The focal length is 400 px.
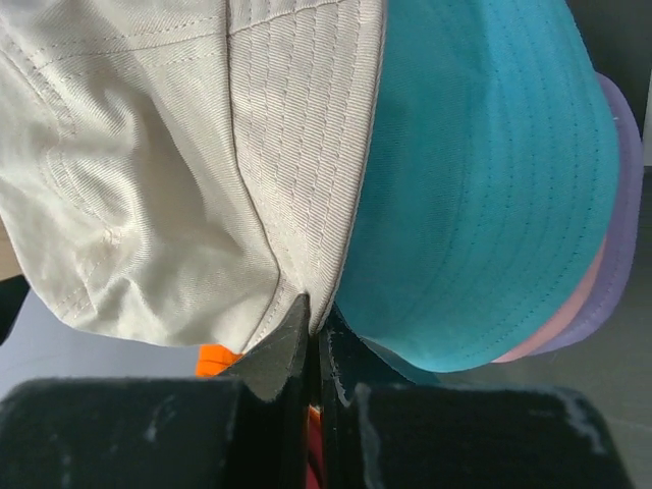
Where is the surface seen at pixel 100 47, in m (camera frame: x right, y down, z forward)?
(-0.083, -0.074, 0.145)

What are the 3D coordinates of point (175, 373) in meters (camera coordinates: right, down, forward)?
(-0.356, 0.298, 0.942)

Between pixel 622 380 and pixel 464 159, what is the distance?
19.1cm

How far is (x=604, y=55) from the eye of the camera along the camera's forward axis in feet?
0.806

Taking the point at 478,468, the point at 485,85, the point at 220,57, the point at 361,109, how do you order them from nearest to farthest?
the point at 478,468 → the point at 361,109 → the point at 220,57 → the point at 485,85

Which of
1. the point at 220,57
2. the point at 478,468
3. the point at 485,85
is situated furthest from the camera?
the point at 485,85

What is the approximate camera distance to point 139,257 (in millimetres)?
142

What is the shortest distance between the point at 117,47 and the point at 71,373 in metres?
0.891

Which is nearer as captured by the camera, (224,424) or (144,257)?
(224,424)

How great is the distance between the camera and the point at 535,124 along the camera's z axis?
0.150m

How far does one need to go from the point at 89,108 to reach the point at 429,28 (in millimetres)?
130

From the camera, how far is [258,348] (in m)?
0.093

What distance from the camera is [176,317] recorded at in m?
0.150

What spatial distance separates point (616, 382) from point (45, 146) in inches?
12.72

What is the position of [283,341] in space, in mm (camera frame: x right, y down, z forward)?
(-10, 23, 97)

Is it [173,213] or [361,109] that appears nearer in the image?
[361,109]

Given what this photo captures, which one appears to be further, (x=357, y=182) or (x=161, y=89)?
(x=161, y=89)

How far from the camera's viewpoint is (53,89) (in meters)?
0.146

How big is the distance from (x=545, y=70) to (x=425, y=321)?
0.108 metres

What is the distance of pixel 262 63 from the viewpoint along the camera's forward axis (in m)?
0.120

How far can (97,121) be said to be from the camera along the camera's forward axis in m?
0.146

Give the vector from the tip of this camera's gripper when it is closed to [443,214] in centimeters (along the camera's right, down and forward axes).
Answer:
(5.0, -3.3, 0.9)

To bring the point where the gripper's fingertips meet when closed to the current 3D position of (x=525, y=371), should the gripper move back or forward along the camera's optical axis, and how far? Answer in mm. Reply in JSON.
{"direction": "forward", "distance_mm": 142}

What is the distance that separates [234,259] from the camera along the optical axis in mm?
148

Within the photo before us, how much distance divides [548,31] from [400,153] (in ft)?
0.234

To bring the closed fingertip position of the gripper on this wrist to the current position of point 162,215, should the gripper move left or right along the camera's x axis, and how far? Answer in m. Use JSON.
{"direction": "left", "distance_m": 0.056}

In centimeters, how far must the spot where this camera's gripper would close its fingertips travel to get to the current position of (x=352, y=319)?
2.3
